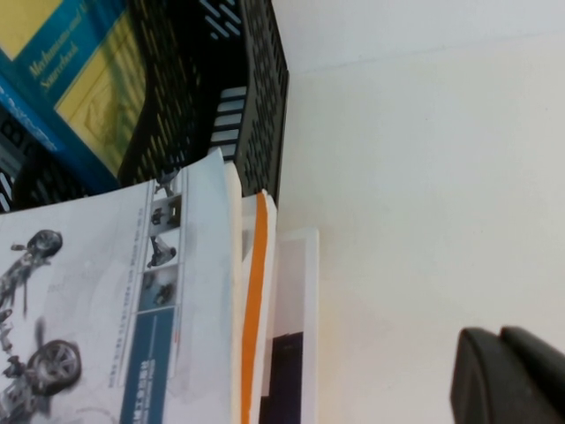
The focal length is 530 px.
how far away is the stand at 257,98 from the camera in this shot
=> Roughly 42.3 centimeters.
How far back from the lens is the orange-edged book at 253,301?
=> Roughly 29.1 centimeters.
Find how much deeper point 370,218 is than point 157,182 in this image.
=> Roughly 8.8 centimeters.
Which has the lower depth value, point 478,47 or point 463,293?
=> Point 463,293.
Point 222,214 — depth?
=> Roughly 30.6 centimeters.
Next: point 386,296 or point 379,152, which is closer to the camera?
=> Point 386,296.
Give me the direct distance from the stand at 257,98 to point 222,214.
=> Roughly 15.1 centimeters.
